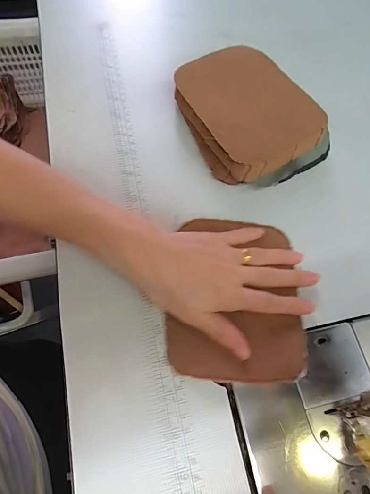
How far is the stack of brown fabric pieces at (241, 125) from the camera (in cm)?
32.9
